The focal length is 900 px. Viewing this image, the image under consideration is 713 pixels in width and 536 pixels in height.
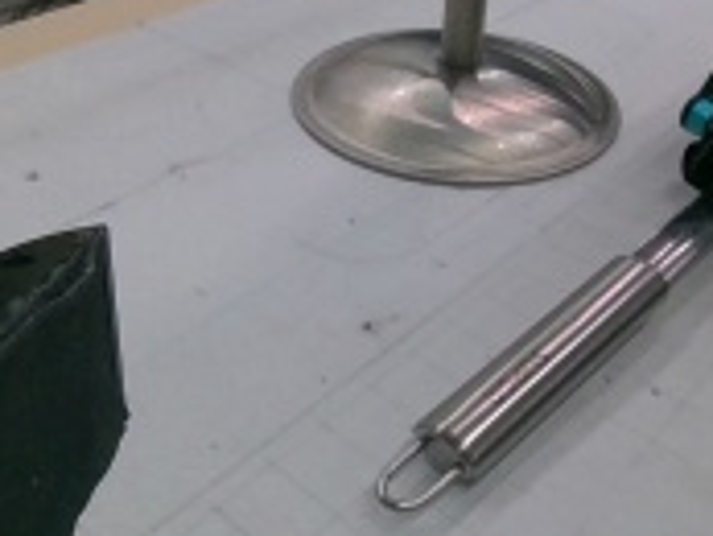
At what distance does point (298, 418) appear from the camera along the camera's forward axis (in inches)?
10.26

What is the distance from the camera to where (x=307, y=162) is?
1.235 ft

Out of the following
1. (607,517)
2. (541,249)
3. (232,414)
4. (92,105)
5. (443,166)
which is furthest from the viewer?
(92,105)

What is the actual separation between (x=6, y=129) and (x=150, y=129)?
6.1 cm

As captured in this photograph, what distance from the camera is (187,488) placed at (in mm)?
240

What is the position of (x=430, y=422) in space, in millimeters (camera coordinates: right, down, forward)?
(20, 42, 246)

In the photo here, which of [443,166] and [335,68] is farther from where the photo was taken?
[335,68]

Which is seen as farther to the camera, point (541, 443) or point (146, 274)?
point (146, 274)

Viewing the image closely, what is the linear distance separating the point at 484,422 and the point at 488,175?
0.147 meters

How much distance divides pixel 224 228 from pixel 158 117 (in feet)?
0.307

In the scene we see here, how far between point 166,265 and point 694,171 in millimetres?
208

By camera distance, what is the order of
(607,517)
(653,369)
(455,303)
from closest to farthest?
(607,517) → (653,369) → (455,303)

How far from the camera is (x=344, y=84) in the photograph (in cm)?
42.0

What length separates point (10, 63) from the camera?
439 millimetres

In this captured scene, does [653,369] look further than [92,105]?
No

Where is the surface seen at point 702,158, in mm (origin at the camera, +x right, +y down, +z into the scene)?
(137, -43, 351)

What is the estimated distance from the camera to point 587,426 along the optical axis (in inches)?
10.33

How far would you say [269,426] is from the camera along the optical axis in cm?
25.8

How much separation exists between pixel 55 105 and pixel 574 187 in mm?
234

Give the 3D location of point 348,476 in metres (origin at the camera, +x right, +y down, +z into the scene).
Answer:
(-0.002, 0.056, 0.245)

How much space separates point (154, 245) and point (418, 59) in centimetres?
18.0

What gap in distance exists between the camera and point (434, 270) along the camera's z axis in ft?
1.051

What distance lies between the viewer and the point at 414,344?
0.945 feet
